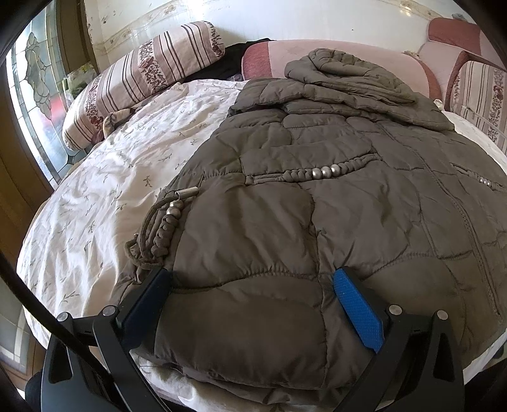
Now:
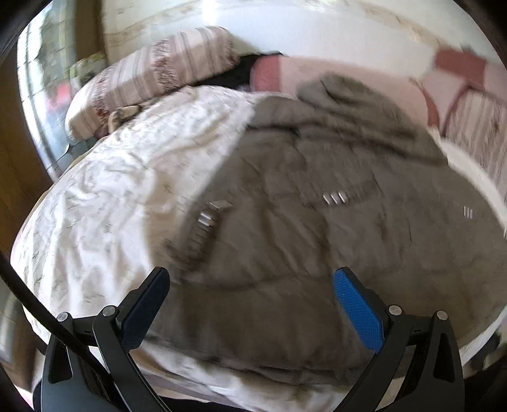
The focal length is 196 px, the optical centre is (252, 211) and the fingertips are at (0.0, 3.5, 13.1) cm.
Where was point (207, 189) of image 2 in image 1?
[181, 177]
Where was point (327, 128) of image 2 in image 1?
[316, 101]
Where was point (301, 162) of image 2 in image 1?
[286, 138]
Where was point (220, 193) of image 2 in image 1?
[192, 179]
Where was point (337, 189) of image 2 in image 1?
[329, 164]
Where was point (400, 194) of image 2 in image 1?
[404, 162]
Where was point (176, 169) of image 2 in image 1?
[160, 163]
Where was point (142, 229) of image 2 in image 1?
[114, 225]
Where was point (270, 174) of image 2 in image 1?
[250, 154]
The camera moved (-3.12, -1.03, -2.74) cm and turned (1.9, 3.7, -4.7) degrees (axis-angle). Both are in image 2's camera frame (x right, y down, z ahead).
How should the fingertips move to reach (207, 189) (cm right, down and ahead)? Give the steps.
In image 1: (181, 177)
Lens distortion: too large to triangulate
Estimated depth ≈ 20.2 cm
Right of the camera = (x − centre x) × depth ÷ focal length = (207 − 252) × 20.2 ÷ 196 = -4.6 cm
Down from the camera = (y − centre y) × depth ÷ focal length = (189 − 211) × 20.2 ÷ 196 = -2.3 cm
Offset = (right, down, depth) − fingertips = (-4.6, -2.3, 20.2) − (0.0, 3.5, 13.1) = (-4.6, -5.8, 7.1) cm
Between the fingers? no
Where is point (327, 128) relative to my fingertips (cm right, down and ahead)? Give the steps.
In image 1: (316, 101)
Lens distortion: too large to triangulate
Estimated depth ≈ 29.1 cm
Right of the camera ≈ 12.6 cm
Down from the camera ≈ -14.0 cm
Offset = (right, down, depth) − fingertips = (12.6, -14.0, 29.1) − (0.0, 3.5, 13.1) = (12.6, -17.5, 16.0) cm
Between the fingers? no
